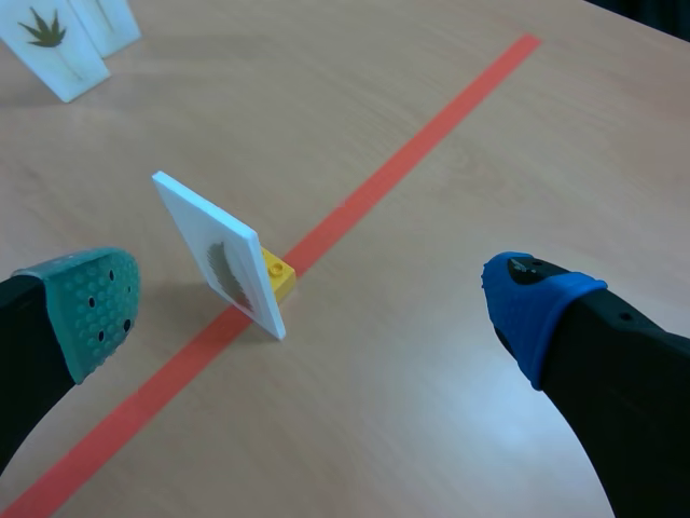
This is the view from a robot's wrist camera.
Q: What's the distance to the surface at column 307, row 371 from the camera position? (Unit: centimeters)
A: It's roughly 26.5 cm from the lens.
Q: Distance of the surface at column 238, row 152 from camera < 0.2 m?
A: No
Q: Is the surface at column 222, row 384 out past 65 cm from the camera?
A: No
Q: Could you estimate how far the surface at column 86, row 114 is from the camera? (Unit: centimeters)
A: It's about 37.3 cm away.
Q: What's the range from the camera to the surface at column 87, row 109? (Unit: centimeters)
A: Estimated at 37.6 cm.
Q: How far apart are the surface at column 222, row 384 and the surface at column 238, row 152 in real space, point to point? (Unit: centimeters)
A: Approximately 19.1 cm.
